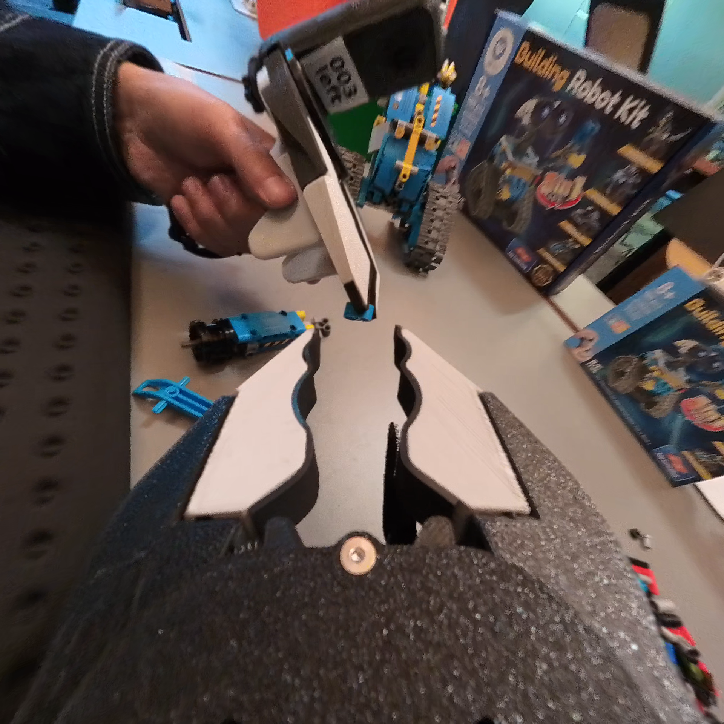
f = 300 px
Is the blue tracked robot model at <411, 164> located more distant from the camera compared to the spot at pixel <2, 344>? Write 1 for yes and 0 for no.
1
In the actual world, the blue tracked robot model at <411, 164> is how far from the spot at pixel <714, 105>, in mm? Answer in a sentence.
In the real scene, the blue tracked robot model at <411, 164> and the spot at pixel <714, 105> are separated by 4127 millimetres, point to point.
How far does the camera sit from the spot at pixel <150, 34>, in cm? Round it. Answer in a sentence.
Along the camera's viewing axis, the spot at pixel <150, 34> is 57 centimetres out.
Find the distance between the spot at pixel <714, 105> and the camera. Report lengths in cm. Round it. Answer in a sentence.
The spot at pixel <714, 105> is at a depth of 253 centimetres.
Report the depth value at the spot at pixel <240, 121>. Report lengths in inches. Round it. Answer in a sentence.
The distance between the lens and the spot at pixel <240, 121> is 7 inches.
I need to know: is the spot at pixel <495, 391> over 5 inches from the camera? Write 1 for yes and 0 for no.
1
